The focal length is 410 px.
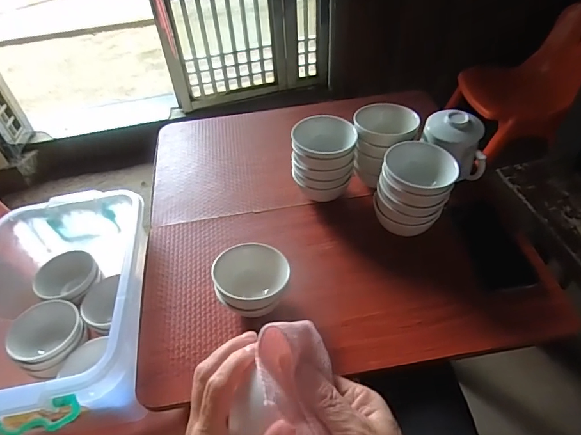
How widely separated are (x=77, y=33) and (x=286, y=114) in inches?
80.80

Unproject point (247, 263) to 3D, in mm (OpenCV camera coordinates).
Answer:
(-56, 61, 536)

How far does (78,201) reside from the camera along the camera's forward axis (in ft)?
2.183

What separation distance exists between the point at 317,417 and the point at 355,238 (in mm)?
387

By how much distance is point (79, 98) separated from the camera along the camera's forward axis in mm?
1925

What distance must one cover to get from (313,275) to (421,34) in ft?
3.425

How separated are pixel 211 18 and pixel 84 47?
1288mm

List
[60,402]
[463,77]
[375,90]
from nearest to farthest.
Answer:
[60,402]
[463,77]
[375,90]

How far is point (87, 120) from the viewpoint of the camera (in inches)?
62.97

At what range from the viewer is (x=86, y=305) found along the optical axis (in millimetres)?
646

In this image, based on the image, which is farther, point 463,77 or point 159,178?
point 463,77

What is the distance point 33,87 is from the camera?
6.675 ft

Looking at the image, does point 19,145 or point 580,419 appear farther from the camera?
point 19,145

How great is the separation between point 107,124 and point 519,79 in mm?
1450

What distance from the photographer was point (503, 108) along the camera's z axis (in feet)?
4.146

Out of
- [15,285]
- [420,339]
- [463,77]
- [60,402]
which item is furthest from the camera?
[463,77]

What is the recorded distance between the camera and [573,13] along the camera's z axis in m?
1.215

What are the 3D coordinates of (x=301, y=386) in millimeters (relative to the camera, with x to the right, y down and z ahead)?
(7, 115, 280)

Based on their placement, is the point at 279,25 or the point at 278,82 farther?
the point at 278,82

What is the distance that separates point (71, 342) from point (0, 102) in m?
1.127

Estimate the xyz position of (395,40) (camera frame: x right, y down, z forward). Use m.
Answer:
(0.343, -0.580, 1.348)

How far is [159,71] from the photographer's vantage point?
6.709ft

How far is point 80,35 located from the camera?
233.7cm
